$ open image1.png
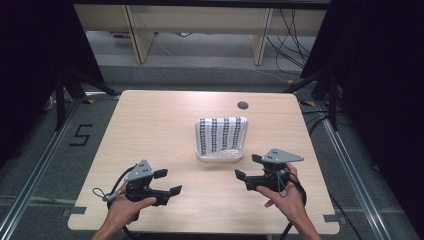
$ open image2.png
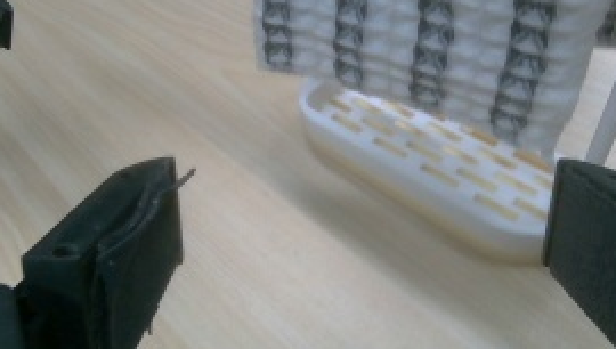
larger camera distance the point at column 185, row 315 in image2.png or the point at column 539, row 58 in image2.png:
the point at column 185, row 315 in image2.png
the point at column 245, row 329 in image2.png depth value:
22.2 cm
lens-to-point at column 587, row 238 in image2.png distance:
8.6 cm
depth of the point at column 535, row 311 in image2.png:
21.1 cm
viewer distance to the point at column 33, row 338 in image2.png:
6.2 cm
